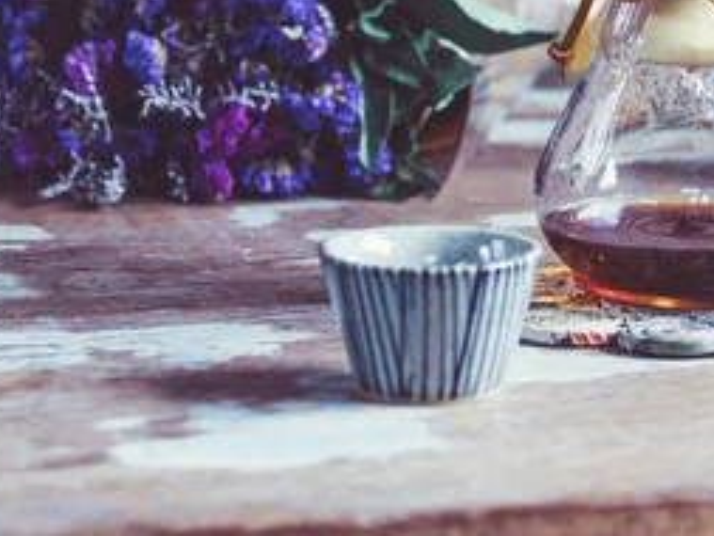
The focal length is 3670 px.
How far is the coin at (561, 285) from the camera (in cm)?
143.6
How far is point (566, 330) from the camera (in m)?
1.377
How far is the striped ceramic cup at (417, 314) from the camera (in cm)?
128.9
